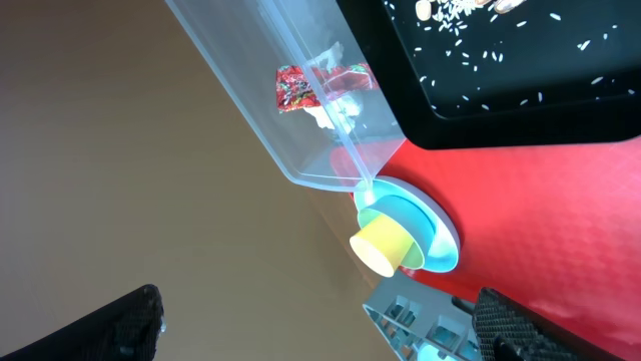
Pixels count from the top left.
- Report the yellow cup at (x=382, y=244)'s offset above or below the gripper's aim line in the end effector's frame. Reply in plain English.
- The up/down offset of the yellow cup at (x=382, y=244) from the tool axis, in the tool frame, is 18.5 centimetres down.
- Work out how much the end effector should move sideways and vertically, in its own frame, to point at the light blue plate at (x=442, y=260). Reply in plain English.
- It's 17.8 centimetres to the right and 23.0 centimetres down in the gripper's frame.
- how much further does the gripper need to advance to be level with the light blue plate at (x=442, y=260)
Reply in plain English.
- Looks like 30.8 centimetres.
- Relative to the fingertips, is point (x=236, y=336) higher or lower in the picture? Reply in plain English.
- In the picture, point (x=236, y=336) appears lower than the fingertips.
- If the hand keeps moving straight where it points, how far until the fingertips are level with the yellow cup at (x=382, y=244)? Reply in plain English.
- Looks like 28.5 centimetres.
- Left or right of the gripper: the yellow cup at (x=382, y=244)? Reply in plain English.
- My answer: right.
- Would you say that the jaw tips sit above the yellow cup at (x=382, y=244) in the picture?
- No.
